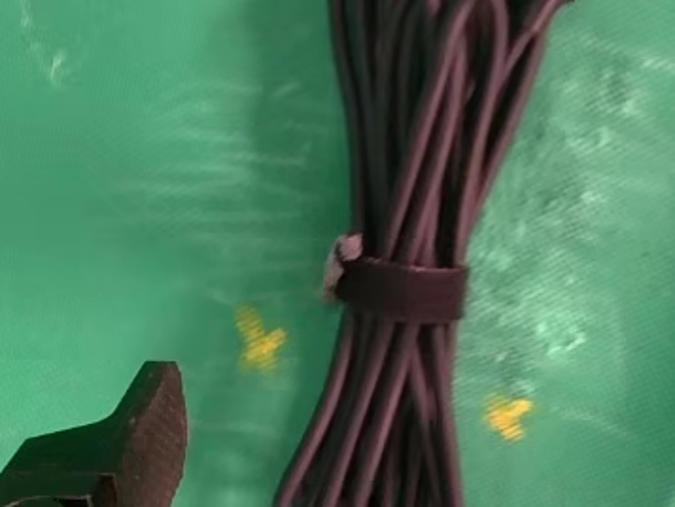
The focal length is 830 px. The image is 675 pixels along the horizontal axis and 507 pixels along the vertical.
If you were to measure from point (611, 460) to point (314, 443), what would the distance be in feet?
0.24

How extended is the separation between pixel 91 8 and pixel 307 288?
77mm

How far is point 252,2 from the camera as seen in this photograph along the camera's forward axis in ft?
0.61

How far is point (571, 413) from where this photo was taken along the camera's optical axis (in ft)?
0.63

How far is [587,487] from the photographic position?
7.70 inches

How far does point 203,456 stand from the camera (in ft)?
0.66

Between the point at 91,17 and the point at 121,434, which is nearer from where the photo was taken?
the point at 121,434

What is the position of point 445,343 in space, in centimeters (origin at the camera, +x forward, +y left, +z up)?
(18.1, -2.4, -2.0)

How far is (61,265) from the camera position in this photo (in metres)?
0.20

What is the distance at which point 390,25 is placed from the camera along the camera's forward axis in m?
0.17

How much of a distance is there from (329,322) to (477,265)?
0.122ft

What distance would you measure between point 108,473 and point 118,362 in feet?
0.28

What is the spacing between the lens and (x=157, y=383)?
14.5 cm

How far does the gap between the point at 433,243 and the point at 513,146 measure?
30 mm

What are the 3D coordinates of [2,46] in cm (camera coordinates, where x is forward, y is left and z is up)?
(19.2, 7.3, 4.5)

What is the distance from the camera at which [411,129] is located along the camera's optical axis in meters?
0.17

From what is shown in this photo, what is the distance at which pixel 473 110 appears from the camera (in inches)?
6.77

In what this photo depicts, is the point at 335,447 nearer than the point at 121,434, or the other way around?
the point at 121,434

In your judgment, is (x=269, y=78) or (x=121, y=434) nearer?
(x=121, y=434)

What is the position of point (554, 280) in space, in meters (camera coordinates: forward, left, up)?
(0.189, -0.051, -0.006)

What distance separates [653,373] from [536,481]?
0.04 meters
